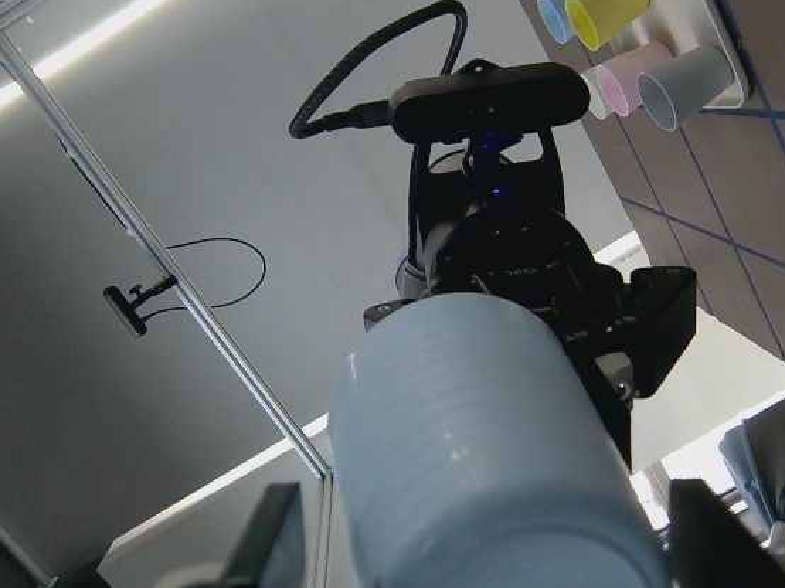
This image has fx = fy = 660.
> Which side of the image has the IKEA cup at (675, 88) in it, right or left?
right
> Drag the yellow cup at (602, 9) horizontally toward the nearest side edge of the frame. Which of its sides is at the front, right or left?
right
